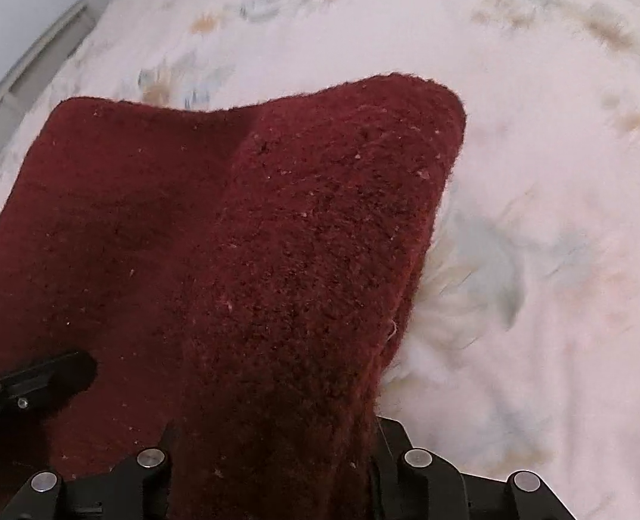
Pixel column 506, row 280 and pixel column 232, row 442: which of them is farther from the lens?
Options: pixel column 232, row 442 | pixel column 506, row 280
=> pixel column 506, row 280
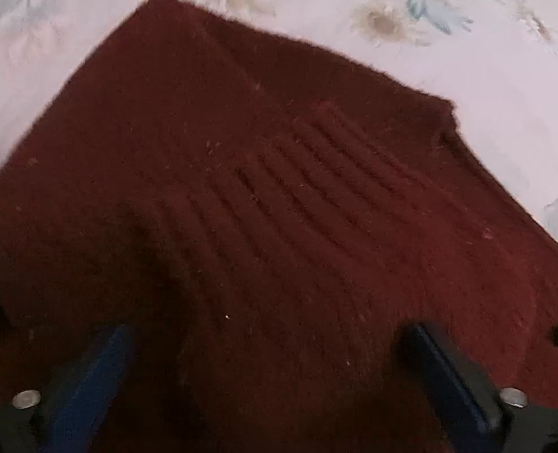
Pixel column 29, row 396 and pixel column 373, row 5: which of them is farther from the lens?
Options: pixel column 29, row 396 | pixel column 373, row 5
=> pixel column 373, row 5
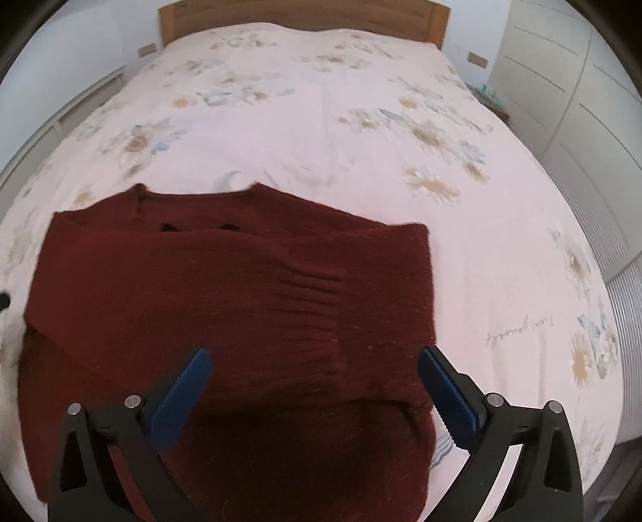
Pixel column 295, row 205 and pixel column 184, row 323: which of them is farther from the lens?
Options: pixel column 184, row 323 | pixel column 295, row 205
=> pixel column 295, row 205
